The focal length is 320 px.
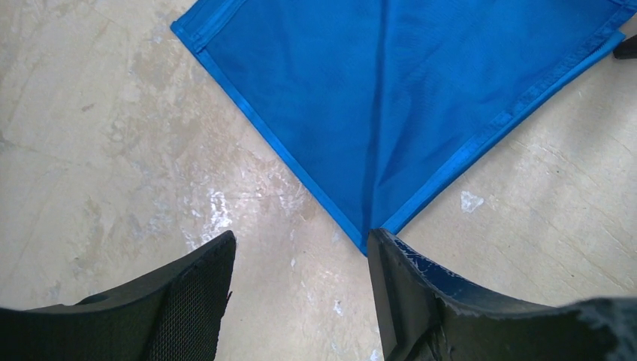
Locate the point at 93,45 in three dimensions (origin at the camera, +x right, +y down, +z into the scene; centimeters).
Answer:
(-20.5, -12.3, 28.5)

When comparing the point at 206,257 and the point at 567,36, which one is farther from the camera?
the point at 567,36

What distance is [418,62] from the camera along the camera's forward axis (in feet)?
0.80

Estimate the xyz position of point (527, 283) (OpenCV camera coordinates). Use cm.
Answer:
(15.5, 7.5, 24.2)

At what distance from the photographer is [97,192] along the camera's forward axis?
0.934 ft

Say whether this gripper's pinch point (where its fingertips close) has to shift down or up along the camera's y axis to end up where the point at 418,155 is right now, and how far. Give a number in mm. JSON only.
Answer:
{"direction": "up", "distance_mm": 46}

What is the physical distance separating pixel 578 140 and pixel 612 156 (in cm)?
2.6

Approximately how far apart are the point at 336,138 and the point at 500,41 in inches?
5.51

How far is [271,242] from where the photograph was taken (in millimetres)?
266

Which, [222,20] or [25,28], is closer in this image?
[222,20]

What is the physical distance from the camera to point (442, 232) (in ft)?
0.82

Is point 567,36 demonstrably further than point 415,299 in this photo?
Yes

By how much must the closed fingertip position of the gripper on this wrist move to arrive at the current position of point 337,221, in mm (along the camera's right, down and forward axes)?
(19, 4, 102)

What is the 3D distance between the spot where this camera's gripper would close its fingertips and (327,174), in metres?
0.11

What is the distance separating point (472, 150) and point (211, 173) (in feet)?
0.68

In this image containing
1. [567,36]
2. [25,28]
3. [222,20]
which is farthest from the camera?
[25,28]

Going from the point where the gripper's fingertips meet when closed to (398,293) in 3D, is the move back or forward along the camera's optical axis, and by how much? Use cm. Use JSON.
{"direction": "back", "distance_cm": 2.9}

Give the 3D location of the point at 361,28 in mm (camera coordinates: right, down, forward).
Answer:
(30, -122, 253)

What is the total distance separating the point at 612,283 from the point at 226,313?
0.30 meters

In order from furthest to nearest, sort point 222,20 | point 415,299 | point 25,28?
point 25,28
point 222,20
point 415,299

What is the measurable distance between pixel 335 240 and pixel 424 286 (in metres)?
0.17

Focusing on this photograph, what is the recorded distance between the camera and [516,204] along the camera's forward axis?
24.3 cm

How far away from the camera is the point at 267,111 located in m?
0.26

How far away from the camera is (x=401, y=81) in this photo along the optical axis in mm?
246

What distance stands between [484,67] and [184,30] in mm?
244

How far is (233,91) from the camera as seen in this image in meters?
0.27

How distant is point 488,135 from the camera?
0.23m
